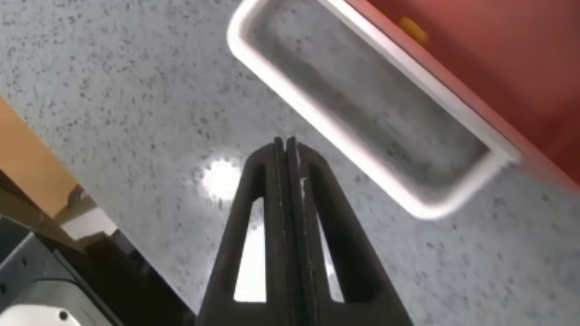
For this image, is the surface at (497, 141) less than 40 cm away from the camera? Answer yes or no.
Yes
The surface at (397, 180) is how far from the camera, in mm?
Roughly 237 mm
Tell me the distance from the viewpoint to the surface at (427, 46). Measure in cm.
Roughly 26.1 cm
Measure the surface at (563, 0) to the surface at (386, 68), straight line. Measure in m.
Roughly 0.092 m
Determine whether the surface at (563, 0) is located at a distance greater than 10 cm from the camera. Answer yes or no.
Yes
